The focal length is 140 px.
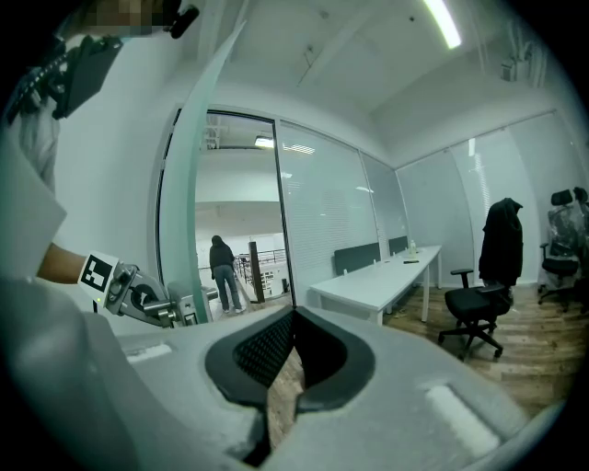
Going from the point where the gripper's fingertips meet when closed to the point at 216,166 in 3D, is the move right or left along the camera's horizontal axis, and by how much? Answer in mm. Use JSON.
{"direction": "left", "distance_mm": 1655}

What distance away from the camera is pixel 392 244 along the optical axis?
5.677 ft

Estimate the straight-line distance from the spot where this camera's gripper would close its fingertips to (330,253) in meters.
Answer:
1.17

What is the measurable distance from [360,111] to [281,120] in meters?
2.12

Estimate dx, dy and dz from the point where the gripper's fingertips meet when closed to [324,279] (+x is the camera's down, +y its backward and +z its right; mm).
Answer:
(338, -1049, 242)

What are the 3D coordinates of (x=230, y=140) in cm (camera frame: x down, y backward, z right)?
(-202.2, -247.4, -143.6)

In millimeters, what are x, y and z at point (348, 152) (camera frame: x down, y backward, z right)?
(-1072, -1595, 666)

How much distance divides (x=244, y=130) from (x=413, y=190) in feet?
10.50

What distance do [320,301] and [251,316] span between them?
1.07 m

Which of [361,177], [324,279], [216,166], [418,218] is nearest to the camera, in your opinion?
[324,279]

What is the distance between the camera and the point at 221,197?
8.072 feet

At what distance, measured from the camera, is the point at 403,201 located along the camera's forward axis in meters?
2.23

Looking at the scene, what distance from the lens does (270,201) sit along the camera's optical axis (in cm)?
291.4

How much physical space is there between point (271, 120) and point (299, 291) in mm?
1560

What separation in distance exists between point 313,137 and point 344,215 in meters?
0.93

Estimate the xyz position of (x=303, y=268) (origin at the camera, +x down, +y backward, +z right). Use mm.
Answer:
(269, -1073, 47)

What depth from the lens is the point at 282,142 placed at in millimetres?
1127

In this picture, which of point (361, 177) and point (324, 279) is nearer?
point (324, 279)

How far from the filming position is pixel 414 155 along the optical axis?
1.85 metres

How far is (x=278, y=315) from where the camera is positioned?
0.09m

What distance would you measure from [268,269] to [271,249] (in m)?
0.46

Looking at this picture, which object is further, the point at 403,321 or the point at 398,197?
the point at 398,197

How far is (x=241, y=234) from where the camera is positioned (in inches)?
116.21

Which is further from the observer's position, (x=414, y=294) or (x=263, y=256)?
(x=263, y=256)

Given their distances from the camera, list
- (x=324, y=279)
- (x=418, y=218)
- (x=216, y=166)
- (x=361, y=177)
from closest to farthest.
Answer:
(x=324, y=279) < (x=361, y=177) < (x=418, y=218) < (x=216, y=166)

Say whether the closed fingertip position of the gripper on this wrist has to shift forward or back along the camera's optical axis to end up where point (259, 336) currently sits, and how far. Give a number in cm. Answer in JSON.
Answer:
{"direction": "back", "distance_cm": 4.1}

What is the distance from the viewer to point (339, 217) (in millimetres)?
1337
